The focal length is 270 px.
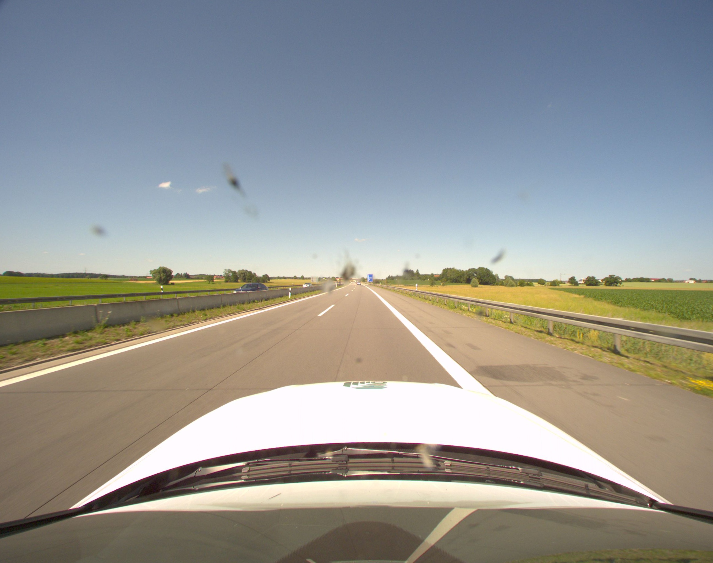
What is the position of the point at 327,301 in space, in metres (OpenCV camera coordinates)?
(-2.85, 1.75, 22.09)

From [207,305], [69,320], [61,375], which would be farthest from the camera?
[207,305]

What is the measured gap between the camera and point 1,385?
13.8 feet

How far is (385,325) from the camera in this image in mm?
9230

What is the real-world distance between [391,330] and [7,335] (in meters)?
9.25

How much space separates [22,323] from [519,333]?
12729 mm

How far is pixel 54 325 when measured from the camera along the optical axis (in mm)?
7014

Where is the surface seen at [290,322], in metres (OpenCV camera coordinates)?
(-2.81, 1.64, 10.54)

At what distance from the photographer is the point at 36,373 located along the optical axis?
474 cm

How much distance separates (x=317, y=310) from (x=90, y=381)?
10699mm

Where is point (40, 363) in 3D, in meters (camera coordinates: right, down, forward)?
(-6.60, 1.69, 5.48)

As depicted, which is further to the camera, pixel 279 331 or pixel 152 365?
pixel 279 331

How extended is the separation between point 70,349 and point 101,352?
77 centimetres

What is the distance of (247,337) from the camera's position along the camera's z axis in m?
7.55

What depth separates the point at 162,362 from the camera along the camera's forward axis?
5.26 meters

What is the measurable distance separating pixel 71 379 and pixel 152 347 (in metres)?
2.32

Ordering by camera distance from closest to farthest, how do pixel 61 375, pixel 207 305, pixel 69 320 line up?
pixel 61 375
pixel 69 320
pixel 207 305

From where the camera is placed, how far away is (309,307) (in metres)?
16.5

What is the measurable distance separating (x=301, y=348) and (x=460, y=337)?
4232 mm

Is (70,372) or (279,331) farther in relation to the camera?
(279,331)

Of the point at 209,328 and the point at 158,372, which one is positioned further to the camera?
the point at 209,328

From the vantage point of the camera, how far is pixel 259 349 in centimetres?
615

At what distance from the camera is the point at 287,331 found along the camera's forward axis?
334 inches
